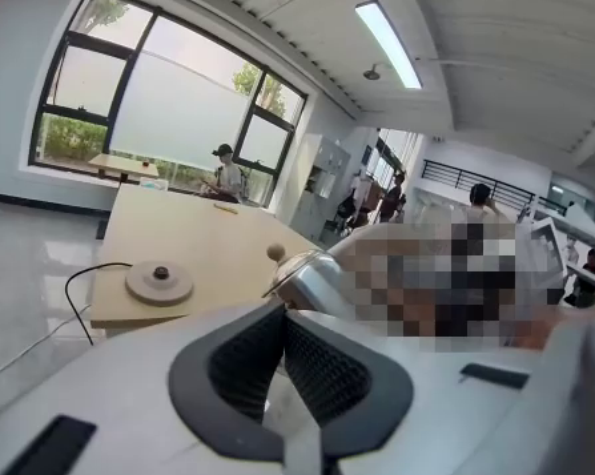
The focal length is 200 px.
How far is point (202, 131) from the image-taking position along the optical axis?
7.582 ft

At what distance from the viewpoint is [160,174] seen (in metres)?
2.237

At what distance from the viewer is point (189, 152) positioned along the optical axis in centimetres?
232.8

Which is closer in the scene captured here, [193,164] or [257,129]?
[193,164]

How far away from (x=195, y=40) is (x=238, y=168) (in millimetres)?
1813

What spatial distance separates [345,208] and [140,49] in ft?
14.151

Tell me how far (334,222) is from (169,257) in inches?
155.61

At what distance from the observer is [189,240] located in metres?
0.667

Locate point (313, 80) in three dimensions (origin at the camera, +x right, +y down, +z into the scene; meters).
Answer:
(0.291, -2.463, 2.612)

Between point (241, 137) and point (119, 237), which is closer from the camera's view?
point (119, 237)

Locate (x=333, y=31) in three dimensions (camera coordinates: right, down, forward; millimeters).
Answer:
(464, -2329, 1596)

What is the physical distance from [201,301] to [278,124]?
322.8cm

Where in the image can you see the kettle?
(316, 278)

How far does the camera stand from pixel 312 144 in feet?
9.598

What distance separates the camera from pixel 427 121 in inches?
106.68

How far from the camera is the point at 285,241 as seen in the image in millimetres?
1056

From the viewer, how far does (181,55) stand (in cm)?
162.0
